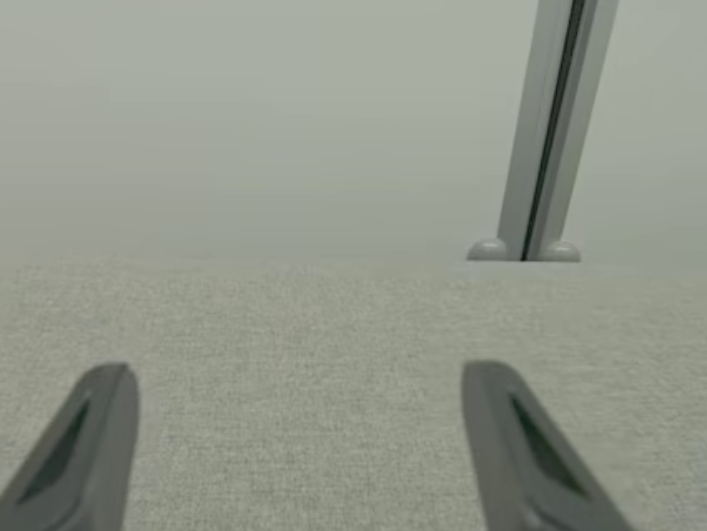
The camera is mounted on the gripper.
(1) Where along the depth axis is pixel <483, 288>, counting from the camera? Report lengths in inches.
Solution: Roughly 17.4 inches from the viewpoint.
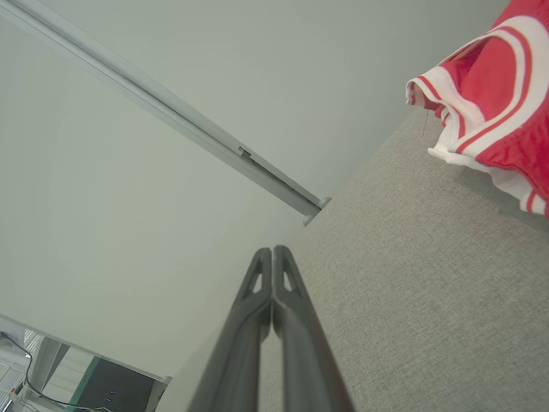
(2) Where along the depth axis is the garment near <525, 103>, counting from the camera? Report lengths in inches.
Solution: Roughly 6.5 inches from the viewpoint.
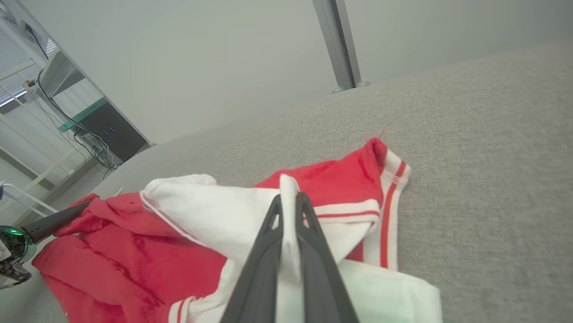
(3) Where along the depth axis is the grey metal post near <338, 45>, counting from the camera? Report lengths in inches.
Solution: Roughly 22.3 inches from the viewpoint.
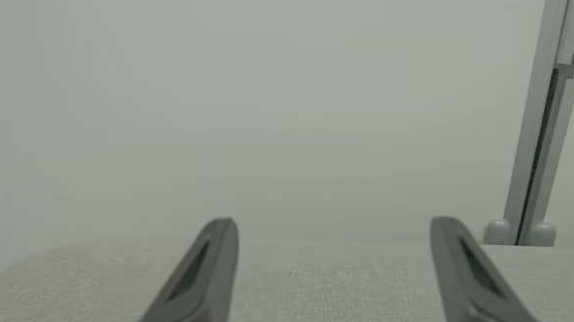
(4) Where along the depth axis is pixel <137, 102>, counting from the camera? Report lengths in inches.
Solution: Roughly 30.6 inches from the viewpoint.
